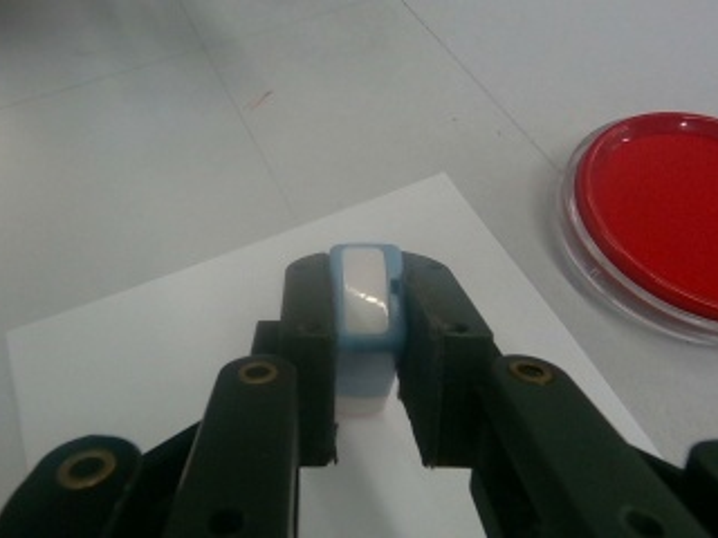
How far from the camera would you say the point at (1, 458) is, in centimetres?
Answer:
Roughly 11.9 cm.
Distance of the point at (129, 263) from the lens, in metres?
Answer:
0.149 m.
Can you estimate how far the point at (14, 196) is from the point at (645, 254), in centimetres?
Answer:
20.3 cm or so.
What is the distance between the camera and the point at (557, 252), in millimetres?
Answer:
Maybe 160 mm.
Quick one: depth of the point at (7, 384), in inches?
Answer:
It's 5.0 in away.
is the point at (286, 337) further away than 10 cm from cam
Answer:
no
